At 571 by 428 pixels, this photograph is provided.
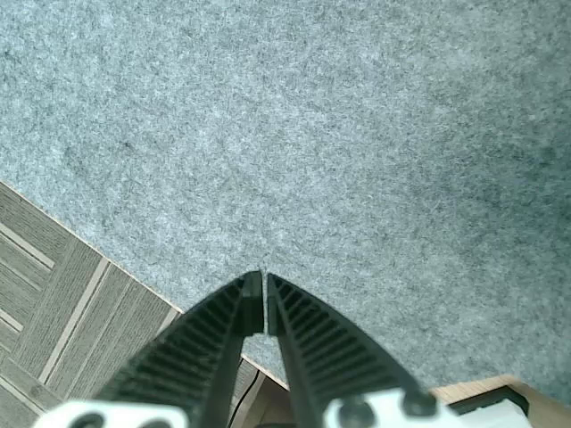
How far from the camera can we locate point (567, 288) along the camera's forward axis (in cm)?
21.8

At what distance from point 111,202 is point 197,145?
74 mm

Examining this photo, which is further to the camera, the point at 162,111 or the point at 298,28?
the point at 162,111

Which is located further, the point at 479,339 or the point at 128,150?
the point at 128,150

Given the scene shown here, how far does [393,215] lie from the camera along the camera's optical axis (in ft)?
0.772

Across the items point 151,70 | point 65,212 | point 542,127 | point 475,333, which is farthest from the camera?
point 65,212

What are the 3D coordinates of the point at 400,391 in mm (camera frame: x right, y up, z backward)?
(23, -34, -78)

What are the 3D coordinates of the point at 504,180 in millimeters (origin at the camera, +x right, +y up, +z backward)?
(120, 19, -219)

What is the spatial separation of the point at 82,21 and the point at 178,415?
27.0 centimetres

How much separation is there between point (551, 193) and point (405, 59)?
106mm

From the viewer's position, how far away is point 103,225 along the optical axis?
0.278m

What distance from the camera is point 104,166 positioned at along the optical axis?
0.891 ft

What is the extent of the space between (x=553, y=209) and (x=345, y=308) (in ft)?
0.417

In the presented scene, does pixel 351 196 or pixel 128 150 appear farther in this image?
pixel 128 150

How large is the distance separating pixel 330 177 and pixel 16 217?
111.5 cm

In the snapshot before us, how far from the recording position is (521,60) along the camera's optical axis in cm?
21.0

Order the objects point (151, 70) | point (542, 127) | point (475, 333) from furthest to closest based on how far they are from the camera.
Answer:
point (151, 70) → point (475, 333) → point (542, 127)

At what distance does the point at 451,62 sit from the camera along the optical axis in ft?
0.713

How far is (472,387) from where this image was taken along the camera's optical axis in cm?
23.9

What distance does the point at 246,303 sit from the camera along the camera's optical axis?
0.121 m

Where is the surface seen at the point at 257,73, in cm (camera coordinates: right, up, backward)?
(-1.6, 8.5, -24.1)

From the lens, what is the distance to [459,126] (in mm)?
221

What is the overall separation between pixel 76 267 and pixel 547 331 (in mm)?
1079
